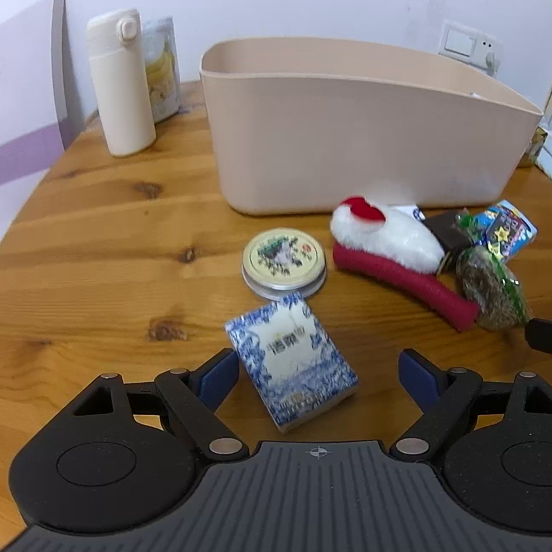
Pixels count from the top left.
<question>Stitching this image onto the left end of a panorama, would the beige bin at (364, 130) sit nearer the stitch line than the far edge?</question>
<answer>yes</answer>
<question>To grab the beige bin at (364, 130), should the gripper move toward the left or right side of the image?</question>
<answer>right</answer>
